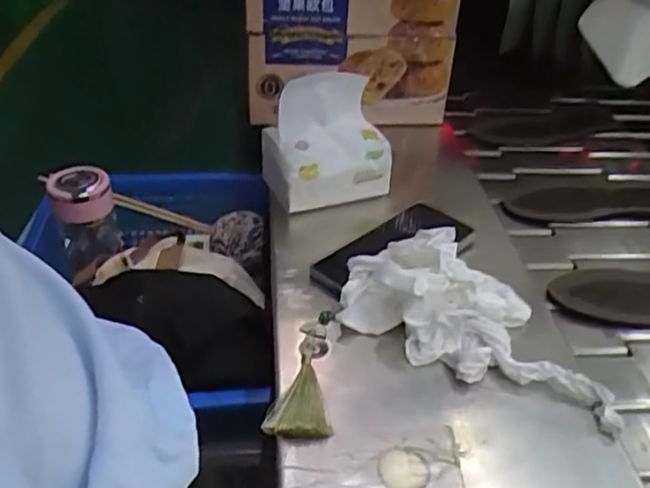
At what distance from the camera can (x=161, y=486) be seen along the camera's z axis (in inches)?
11.65

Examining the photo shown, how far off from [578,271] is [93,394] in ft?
1.884

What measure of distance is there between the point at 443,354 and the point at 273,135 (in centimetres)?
30.1

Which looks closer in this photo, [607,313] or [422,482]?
[422,482]

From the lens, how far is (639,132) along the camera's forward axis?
3.439 feet

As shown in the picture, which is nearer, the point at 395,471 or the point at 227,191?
the point at 395,471

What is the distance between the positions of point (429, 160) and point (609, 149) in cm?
30.3

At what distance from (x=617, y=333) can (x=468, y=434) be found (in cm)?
25.1

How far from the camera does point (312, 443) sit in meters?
0.458

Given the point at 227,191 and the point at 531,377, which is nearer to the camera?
the point at 531,377

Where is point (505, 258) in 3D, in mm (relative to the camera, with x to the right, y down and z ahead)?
(193, 15, 688)

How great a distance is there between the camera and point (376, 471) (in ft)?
1.439

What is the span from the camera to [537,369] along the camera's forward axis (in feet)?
1.656

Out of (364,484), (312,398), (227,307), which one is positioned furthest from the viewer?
(227,307)

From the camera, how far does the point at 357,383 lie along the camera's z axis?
509 millimetres

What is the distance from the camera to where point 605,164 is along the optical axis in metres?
0.948

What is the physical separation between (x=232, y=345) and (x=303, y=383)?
0.308ft

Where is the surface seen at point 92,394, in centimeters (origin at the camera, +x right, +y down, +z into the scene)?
(-10.5, 6.8, 29.0)

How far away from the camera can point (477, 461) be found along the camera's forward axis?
452 millimetres

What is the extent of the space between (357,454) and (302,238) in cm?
27.4

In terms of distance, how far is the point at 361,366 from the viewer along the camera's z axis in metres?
0.530

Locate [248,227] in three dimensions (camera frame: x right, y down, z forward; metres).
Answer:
(-0.099, -0.021, 0.827)

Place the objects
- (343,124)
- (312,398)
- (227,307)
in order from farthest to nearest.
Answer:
(343,124), (227,307), (312,398)
